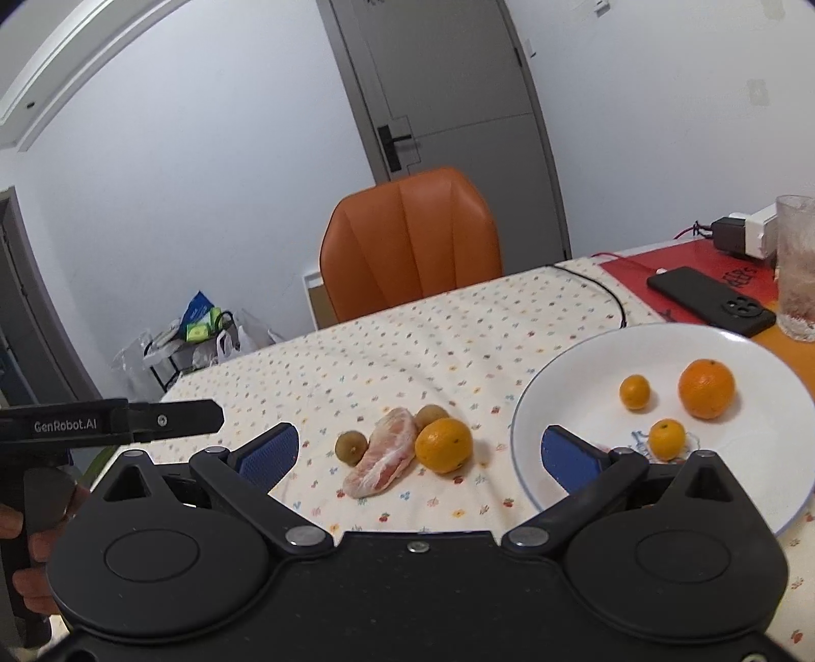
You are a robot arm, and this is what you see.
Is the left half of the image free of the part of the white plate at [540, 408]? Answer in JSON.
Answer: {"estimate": "yes"}
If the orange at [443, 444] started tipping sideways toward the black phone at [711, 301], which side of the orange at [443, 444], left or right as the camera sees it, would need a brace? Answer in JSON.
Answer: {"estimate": "right"}
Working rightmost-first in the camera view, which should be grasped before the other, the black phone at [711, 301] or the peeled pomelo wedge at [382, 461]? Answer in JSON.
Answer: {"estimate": "the black phone"}
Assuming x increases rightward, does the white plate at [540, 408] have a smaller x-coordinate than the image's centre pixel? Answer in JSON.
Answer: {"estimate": "no"}
